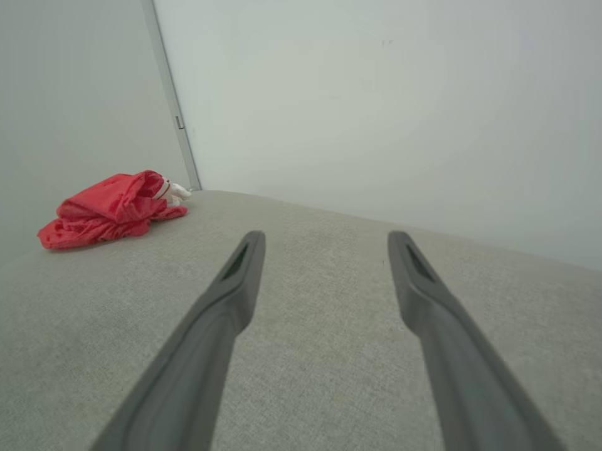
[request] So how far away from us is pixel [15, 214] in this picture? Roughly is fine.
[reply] Looks like 69 centimeters.
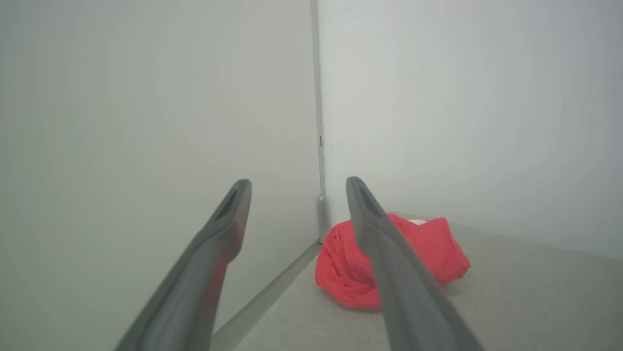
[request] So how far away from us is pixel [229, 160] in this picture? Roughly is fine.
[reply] Looks like 55 centimeters.
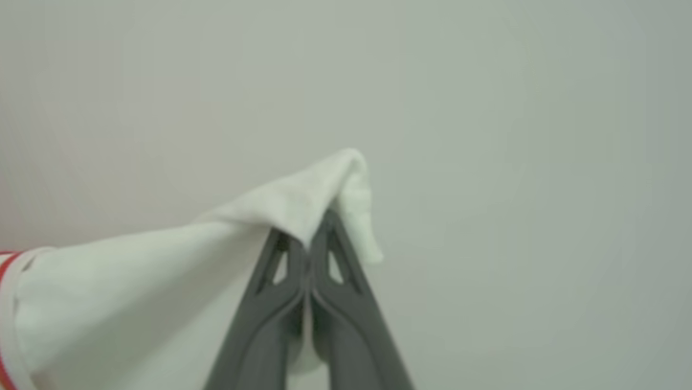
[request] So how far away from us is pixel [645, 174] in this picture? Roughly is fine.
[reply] Looks like 33 centimeters.
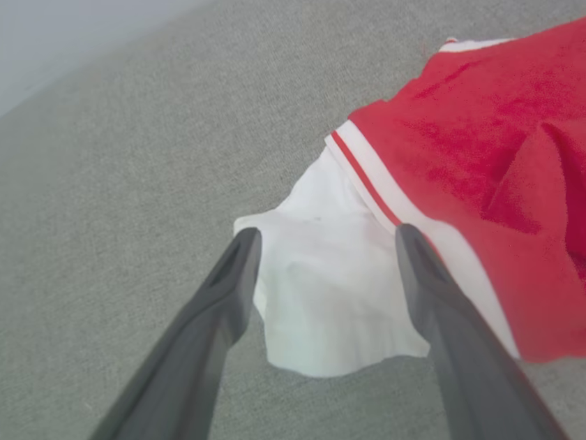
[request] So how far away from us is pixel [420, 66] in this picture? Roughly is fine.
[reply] Looks like 19 centimeters.
